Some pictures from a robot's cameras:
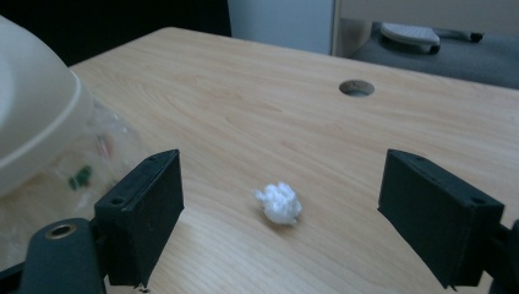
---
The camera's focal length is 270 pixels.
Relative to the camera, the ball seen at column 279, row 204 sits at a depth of 218 millimetres.
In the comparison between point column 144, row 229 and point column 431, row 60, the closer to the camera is point column 144, row 229.
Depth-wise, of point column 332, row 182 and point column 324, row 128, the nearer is point column 332, row 182.
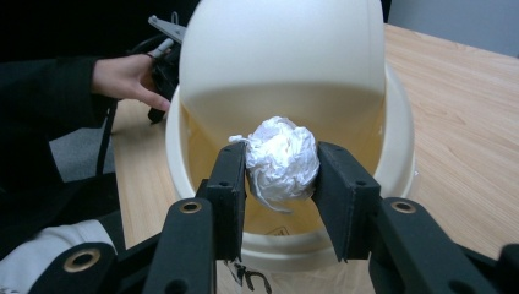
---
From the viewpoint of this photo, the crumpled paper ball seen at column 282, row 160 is 88 millimetres away.
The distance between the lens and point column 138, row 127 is 445 millimetres.
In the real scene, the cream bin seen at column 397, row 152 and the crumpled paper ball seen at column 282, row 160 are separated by 53 millimetres, point to point.
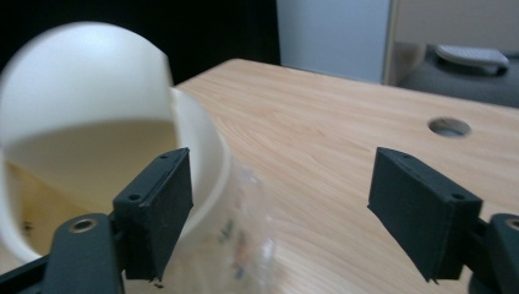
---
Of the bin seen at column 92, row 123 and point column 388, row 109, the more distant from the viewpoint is point column 388, row 109.
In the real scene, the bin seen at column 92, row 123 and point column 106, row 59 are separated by 33 millimetres, point to point.
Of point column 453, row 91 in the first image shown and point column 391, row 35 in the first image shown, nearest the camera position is point column 453, row 91 in the first image shown.
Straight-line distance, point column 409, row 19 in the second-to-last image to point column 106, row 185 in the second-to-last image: 1630 millimetres.
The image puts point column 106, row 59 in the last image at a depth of 132 millimetres.
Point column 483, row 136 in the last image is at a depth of 338 millimetres.
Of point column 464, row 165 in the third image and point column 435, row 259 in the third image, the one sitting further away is point column 464, row 165 in the third image.
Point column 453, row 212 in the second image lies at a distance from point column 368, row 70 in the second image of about 217 millimetres.
